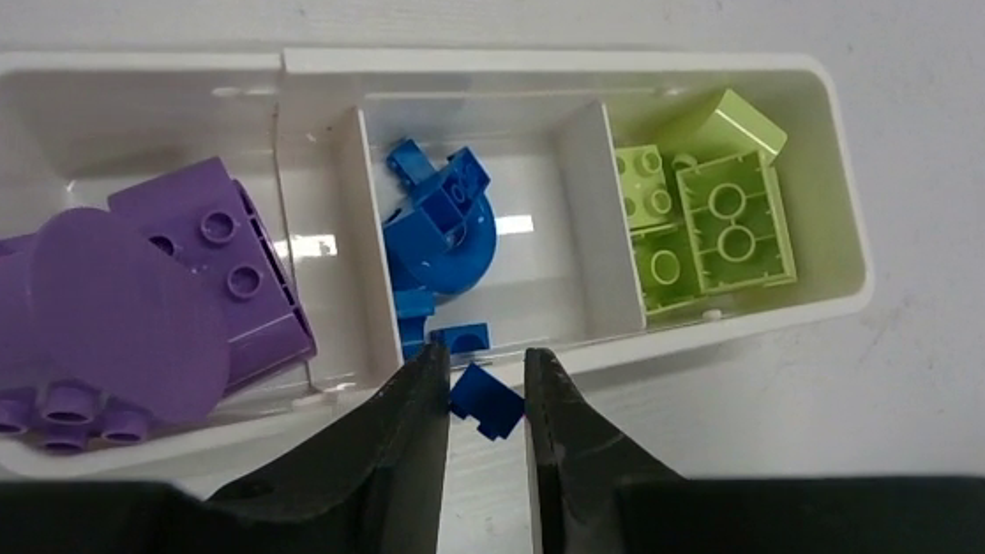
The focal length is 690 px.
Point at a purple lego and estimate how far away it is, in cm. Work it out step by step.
Location: (193, 210)
Opposite edges: (162, 176), (284, 368)
Apparent span = sqrt((284 - 162)**2 + (368 - 176)**2) = 227 px
Physical span ~ 6.2 cm
Distance = focal length * physical span / apparent span = 690 * 6.2 / 227 = 18.8 cm
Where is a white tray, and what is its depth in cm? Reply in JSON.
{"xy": [59, 131], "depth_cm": 18.9}
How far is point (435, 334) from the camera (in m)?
0.24
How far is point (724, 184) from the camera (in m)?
0.25
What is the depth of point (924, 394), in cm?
34.4
